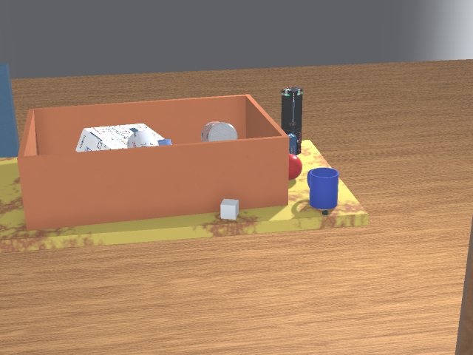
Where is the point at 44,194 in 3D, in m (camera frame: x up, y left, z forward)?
(-0.038, 0.418, 1.486)

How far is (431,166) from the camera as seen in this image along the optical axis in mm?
3947

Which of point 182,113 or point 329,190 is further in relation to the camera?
point 182,113

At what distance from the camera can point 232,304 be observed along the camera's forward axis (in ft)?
8.501

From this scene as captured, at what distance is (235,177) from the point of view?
1.569 m

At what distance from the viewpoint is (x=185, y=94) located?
5.536m

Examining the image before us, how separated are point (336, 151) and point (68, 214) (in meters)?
2.864

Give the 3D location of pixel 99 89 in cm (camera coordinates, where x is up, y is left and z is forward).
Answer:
(73.3, 114.7, 570.3)

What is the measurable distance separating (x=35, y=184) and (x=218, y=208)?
0.413m

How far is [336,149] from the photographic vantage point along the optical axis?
166.52 inches

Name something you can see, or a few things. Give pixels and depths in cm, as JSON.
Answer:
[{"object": "mug", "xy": [323, 188], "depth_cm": 158.0}, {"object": "cube", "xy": [229, 208], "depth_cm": 154.4}]

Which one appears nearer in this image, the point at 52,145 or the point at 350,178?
the point at 52,145

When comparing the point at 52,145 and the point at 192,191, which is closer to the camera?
the point at 192,191

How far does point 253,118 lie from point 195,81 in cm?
417.1

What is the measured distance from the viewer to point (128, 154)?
1.494 meters

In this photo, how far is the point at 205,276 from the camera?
9.140ft

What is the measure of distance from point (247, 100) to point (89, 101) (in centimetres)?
367.2

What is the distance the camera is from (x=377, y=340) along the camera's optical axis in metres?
2.365
